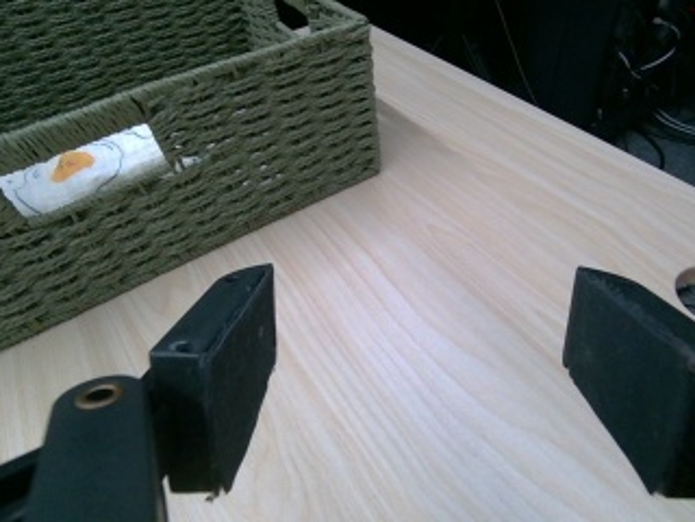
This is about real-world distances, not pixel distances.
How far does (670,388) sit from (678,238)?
30.1 cm

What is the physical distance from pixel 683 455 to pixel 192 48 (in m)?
0.545

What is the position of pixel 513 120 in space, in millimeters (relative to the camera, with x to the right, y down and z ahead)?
(153, -129, 425)

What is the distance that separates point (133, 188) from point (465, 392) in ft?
0.740

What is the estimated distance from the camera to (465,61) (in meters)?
1.401

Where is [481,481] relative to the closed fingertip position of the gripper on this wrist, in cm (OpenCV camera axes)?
(4.8, 9.8, 10.7)

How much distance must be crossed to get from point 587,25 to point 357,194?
1.108 m

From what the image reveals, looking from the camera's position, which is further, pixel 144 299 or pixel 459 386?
pixel 144 299

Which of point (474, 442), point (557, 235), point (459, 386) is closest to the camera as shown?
point (474, 442)

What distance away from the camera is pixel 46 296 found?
11.76 inches

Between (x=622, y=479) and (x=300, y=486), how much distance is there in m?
0.151

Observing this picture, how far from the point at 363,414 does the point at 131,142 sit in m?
0.302

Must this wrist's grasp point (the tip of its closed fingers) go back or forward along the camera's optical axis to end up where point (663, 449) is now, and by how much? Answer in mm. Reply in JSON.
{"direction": "back", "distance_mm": 44}

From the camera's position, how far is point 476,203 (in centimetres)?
35.2

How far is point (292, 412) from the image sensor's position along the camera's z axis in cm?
25.4

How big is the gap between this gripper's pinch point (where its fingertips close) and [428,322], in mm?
177

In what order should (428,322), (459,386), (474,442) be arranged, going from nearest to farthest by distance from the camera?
(474,442), (459,386), (428,322)

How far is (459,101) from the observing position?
1.503 feet

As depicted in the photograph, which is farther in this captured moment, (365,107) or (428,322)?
(365,107)

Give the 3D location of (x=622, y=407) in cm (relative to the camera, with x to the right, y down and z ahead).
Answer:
(4.8, 2.5, 7.9)

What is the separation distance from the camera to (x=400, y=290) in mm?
303

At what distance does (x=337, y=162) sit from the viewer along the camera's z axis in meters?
0.359

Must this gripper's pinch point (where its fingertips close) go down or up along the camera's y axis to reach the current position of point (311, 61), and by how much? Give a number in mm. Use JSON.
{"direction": "up", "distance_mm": 134}

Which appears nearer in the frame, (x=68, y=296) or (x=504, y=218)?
(x=68, y=296)

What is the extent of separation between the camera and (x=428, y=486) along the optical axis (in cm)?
22.1

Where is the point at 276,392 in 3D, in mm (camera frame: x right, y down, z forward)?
(-38, 73, 263)

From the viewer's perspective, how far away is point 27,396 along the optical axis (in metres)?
0.280
